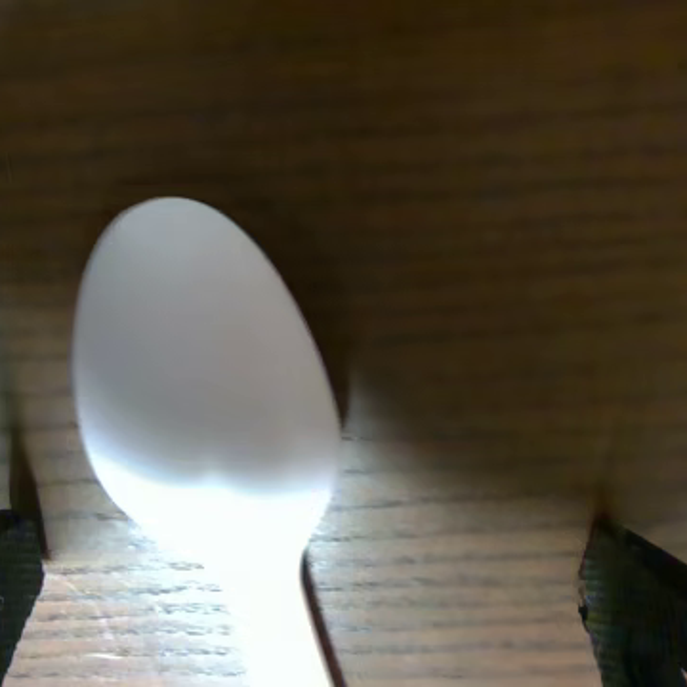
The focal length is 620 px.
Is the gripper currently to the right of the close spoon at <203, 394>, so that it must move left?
yes
